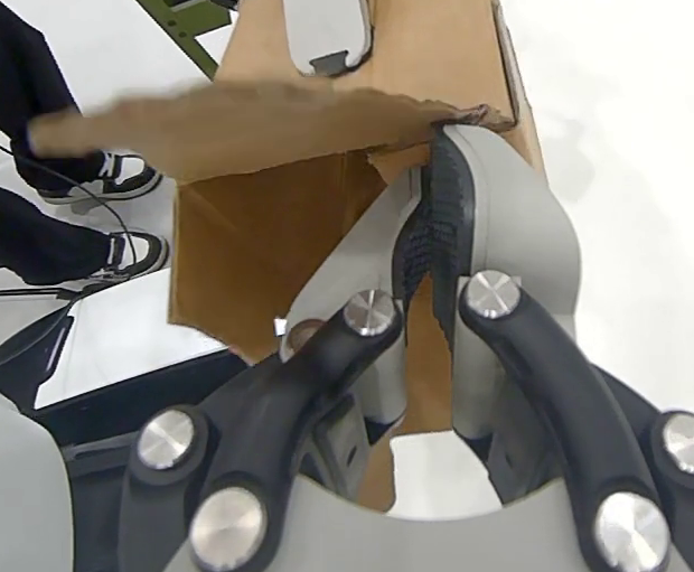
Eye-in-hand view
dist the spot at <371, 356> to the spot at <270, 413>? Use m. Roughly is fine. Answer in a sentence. Going straight from the spot at <371, 356> to the spot at <270, 413> covers 0.02 meters.
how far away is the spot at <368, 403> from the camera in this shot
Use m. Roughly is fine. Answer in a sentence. The camera is separated from the spot at <368, 403> by 0.09 meters.
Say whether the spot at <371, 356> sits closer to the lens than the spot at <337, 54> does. Yes
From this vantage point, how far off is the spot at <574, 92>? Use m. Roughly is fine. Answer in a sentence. The distance between the camera and the spot at <574, 92> comes out to 0.38 meters.
